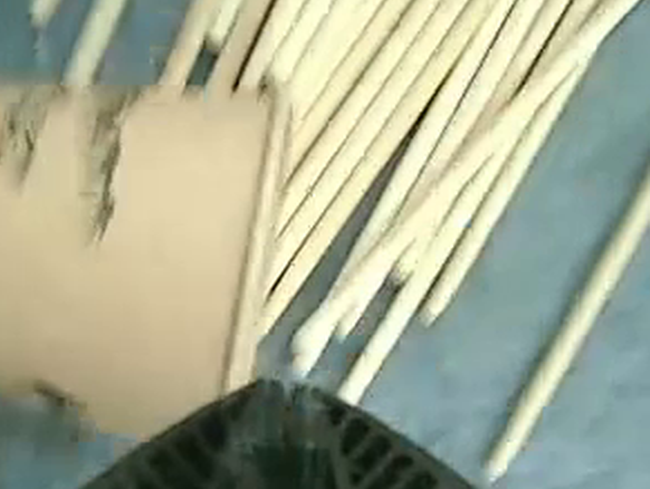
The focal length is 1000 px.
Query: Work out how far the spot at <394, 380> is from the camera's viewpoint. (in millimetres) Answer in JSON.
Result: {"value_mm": 258}
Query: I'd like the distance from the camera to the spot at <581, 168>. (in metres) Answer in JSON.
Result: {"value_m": 0.251}
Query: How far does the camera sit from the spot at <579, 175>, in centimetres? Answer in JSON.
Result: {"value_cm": 25.2}
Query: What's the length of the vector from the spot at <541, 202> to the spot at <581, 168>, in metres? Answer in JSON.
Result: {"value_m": 0.013}
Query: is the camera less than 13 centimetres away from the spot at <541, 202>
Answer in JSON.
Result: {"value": false}
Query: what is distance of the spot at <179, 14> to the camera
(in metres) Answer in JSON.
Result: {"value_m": 0.233}
